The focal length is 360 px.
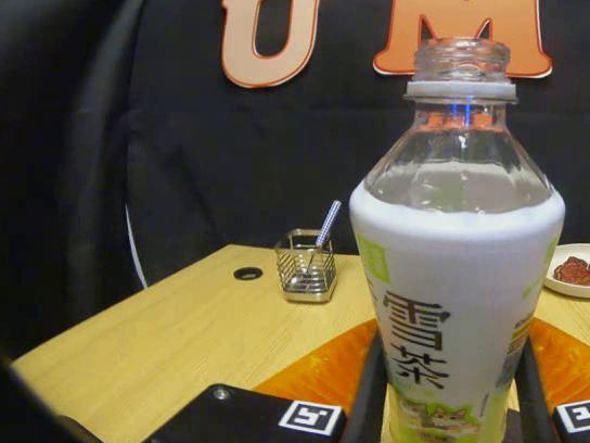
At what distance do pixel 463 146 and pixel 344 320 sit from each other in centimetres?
39.4

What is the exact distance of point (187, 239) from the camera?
2.998ft

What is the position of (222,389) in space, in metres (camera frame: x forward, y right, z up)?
(0.095, -0.028, -0.056)

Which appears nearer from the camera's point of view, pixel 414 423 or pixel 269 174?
pixel 414 423

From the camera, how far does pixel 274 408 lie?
8.6cm

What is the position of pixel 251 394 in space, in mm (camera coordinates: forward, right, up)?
(93, -19, -57)

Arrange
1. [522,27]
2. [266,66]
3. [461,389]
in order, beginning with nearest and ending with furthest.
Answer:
[461,389]
[522,27]
[266,66]

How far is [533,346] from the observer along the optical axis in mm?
98

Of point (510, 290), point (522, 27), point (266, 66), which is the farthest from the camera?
point (266, 66)

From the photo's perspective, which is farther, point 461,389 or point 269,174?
point 269,174

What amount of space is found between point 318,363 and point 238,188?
28.11 inches

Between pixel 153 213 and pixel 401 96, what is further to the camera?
pixel 153 213

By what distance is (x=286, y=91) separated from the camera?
0.692 meters

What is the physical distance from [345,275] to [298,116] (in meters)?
0.364

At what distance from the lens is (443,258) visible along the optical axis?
0.238 ft

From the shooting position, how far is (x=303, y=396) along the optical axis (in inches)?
3.89

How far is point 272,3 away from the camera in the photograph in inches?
26.26

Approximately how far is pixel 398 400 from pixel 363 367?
30mm

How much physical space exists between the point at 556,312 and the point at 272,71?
0.711 metres

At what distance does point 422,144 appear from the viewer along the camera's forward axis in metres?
0.082

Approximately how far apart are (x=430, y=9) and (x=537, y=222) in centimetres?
67.2

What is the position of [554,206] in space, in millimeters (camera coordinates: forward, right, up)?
(68, 60, 2)

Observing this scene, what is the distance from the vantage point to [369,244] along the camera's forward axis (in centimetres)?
8.7
